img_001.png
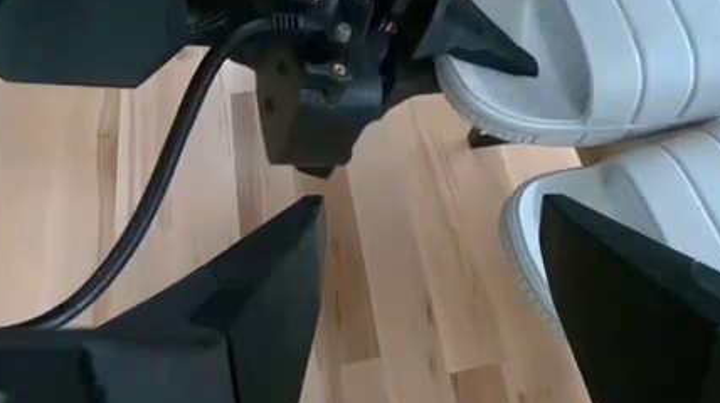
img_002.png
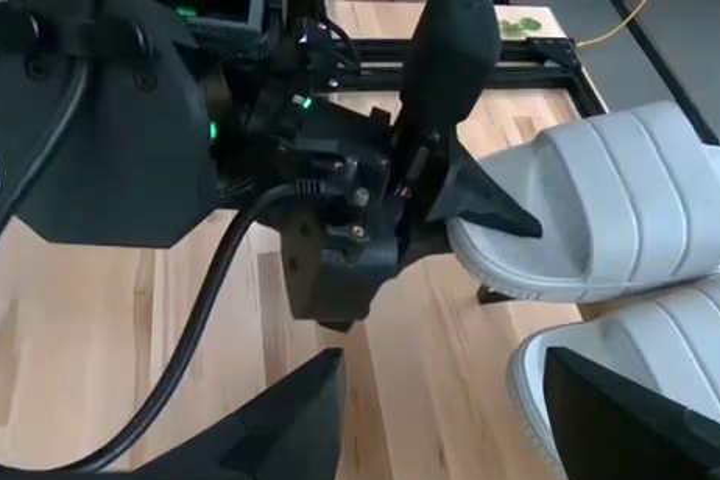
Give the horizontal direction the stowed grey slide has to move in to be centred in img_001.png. Left.
